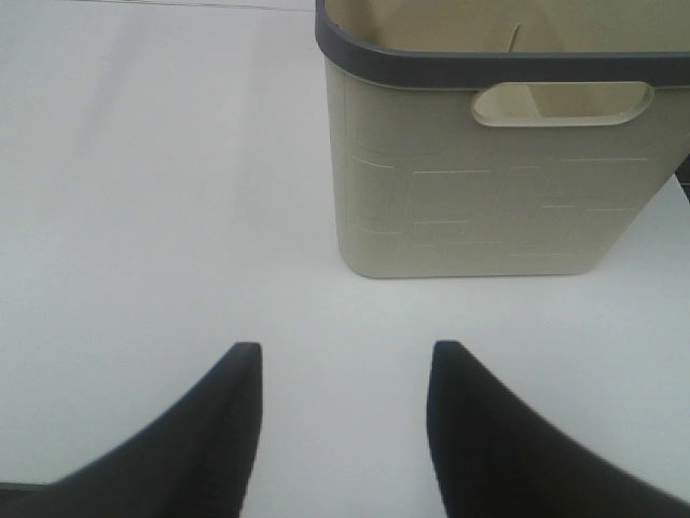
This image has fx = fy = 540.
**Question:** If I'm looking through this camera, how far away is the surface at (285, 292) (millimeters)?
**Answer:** Roughly 406 mm.

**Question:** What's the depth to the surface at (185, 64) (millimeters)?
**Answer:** Roughly 568 mm.

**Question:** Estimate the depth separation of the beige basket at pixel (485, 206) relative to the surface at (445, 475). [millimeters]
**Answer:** Roughly 211 mm.

